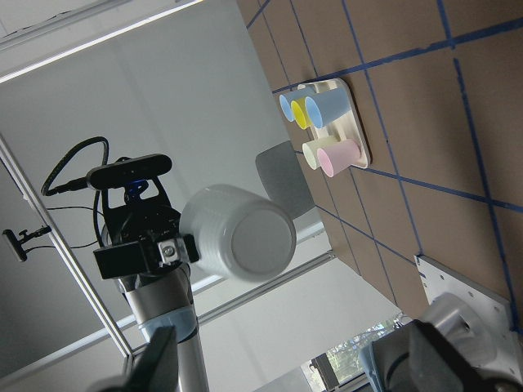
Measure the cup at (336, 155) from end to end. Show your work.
True span: about 9.8 cm
Opposite edges: (321, 165), (357, 143)
Apparent span = sqrt((357 - 321)^2 + (165 - 143)^2) = 42 px
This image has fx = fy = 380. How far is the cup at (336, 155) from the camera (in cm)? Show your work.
Depth = focal length * true span / apparent span = 380 * 9.8 / 42 = 88.7 cm
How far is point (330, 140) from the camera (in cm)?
98.1
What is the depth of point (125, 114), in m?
2.219
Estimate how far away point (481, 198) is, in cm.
57.2
